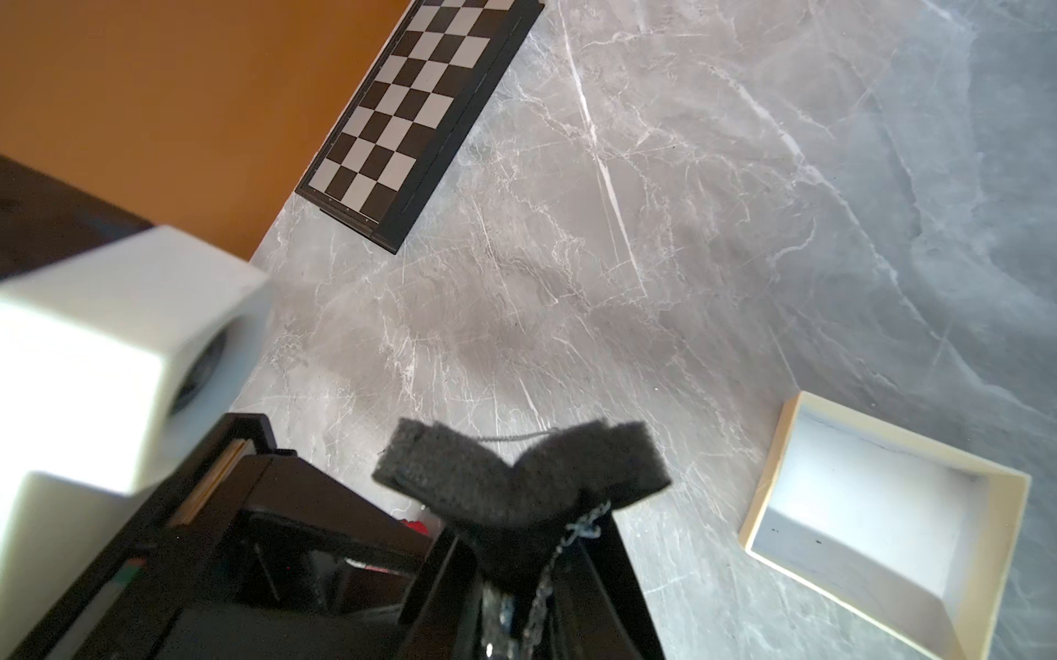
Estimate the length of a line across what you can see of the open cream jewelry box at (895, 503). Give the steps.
True size ≈ 8.9 cm
Endpoints: (854, 613), (921, 435)
Apparent size = sqrt((921 - 854)^2 + (613 - 435)^2) = 190 px
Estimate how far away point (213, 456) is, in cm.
11.8
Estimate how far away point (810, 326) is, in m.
0.233
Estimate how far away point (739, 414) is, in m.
0.234
